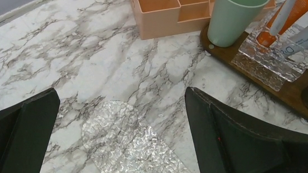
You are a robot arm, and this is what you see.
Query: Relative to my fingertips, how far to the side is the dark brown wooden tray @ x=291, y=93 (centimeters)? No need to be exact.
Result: Right by 31 cm
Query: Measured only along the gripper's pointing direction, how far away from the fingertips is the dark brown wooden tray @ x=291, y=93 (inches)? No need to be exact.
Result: 5 in
